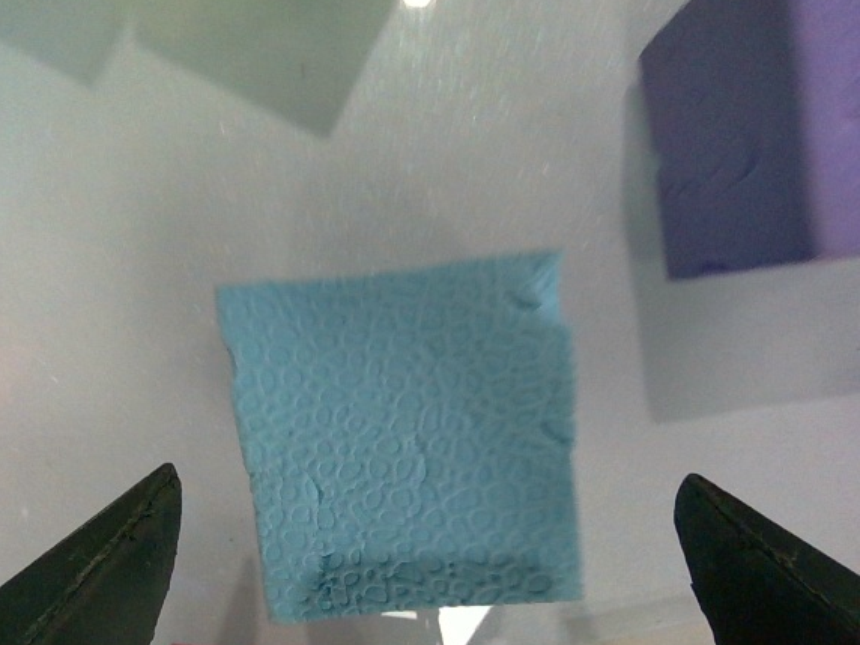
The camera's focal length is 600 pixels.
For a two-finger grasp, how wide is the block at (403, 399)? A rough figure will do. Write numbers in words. Six centimetres
